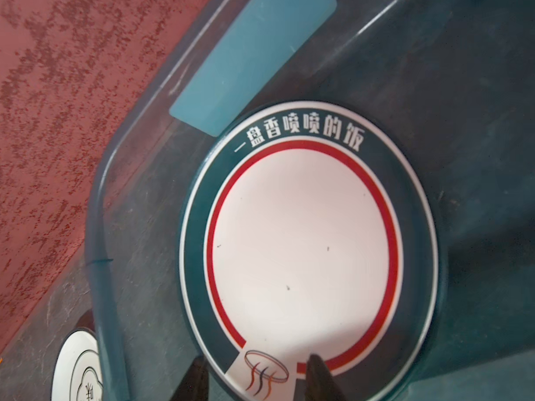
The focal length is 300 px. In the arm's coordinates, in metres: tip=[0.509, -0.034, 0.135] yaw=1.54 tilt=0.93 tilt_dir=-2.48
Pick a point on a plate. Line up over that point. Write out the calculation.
Plate: pixel (307, 245)
Going straight down, the gripper lands at: (356, 329)
Error right in the picture: about -0.028 m
Error up in the picture: about 0.045 m
Picture right, in the arm's axes = (cos(yaw), sin(yaw)) = (cos(1.54), sin(1.54)) = (0.031, 1.000)
Picture up, in the arm's axes = (-sin(yaw), cos(yaw)) = (-1.000, 0.031)
Move = error right * picture right + error up * picture up = -0.028 * (0.031, 1.000) + 0.045 * (-1.000, 0.031) = (-0.046, -0.027) m
New position = tip + move = (0.509, -0.034) + (-0.046, -0.027) = (0.463, -0.061) m
Distance to move = sqrt((-0.046)^2 + (-0.027)^2) = 0.053 m
Lined up before moving (within 0.02 m)? 0.053 >= 0.02, so no
